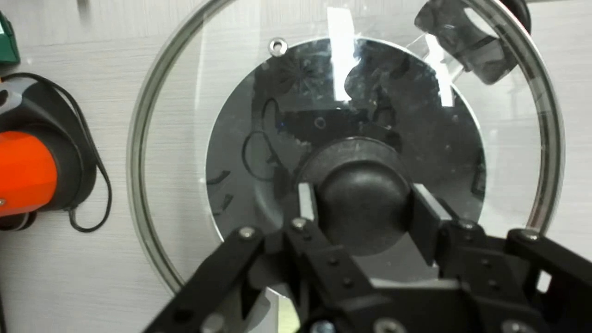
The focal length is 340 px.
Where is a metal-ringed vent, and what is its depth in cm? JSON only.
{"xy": [277, 46], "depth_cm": 21.3}
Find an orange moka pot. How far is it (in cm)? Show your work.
Location: (25, 171)
Edges: (28, 134), (28, 212)
Size in the image = 212 - 134 = 78 px
Physical size ~ 9.7 cm
Depth = focal length * physical size / size in the image = 340 * 9.7 / 78 = 42.3 cm
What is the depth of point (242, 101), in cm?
22.1
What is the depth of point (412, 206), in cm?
16.1
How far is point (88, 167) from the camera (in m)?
0.47
